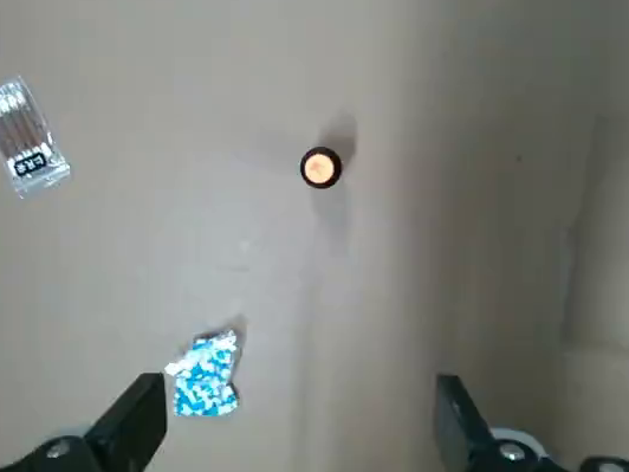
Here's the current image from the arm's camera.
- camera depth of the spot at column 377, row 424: 61 cm
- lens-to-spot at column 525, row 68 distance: 53 cm
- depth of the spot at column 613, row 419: 59 cm
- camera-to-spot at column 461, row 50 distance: 53 cm
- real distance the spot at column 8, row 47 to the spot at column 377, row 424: 66 cm
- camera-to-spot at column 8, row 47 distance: 56 cm
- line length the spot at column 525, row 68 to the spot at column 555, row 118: 7 cm
